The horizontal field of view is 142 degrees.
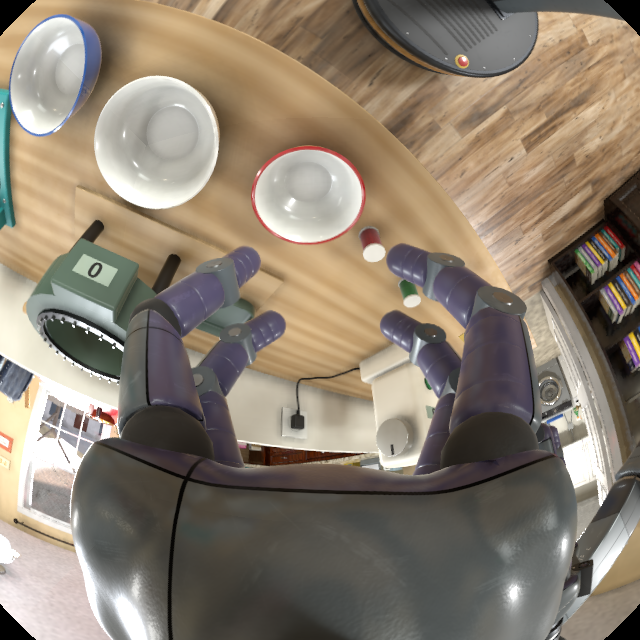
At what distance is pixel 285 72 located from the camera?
17.2cm

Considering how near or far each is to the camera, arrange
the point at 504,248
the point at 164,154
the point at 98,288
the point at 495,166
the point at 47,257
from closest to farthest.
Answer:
the point at 98,288 → the point at 164,154 → the point at 47,257 → the point at 495,166 → the point at 504,248

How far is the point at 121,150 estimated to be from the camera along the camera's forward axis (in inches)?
7.40

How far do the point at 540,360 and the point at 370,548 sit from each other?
4.313m

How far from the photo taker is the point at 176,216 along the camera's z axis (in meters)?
0.303

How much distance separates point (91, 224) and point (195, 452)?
0.426m

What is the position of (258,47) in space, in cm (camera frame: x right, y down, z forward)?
(-6.0, -26.7, 14.5)

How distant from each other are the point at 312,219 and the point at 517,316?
277 mm

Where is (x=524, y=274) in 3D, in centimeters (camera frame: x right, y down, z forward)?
(149.1, -33.2, 144.8)

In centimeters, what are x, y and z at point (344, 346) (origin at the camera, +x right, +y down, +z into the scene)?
(5.7, 6.2, 59.7)

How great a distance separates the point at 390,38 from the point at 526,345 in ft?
3.028

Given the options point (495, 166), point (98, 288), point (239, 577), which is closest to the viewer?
point (239, 577)

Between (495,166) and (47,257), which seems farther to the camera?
(495,166)

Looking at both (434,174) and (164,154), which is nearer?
(164,154)

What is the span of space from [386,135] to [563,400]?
4.332 meters

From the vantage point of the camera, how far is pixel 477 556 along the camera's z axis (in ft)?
0.058

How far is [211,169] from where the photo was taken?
0.671 feet

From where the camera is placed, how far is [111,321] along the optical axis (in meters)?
0.215

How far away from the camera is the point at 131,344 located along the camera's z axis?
2.45 inches

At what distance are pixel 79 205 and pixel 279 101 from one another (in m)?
0.332

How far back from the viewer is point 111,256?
218 mm

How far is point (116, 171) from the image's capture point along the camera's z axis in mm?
194

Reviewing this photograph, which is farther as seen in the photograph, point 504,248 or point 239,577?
point 504,248
